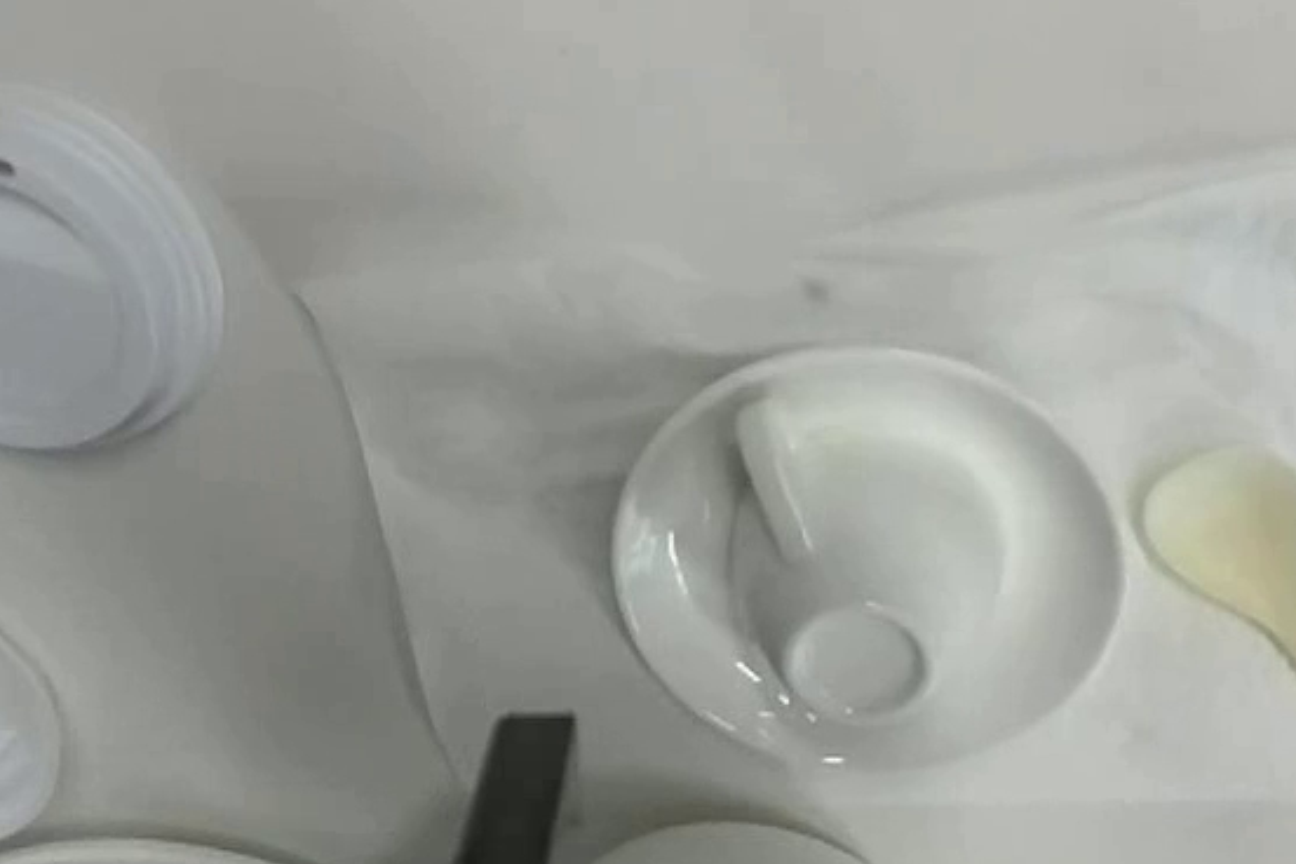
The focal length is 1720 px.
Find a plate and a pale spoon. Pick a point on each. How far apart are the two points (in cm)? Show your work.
Plate: pixel (1062, 564), depth ~ 39.7 cm
Pale spoon: pixel (1259, 548), depth ~ 39.4 cm
Offset in the image plane ~ 4.4 cm
Depth offset = 39.7 - 39.4 = 0.3 cm
Straight-line distance = sqrt(offset in the image plane**2 + depth offset**2) = sqrt(4.4**2 + 0.3**2) = 4.4 cm
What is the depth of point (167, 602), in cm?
45.1
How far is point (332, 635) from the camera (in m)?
0.450
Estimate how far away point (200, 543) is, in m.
0.439
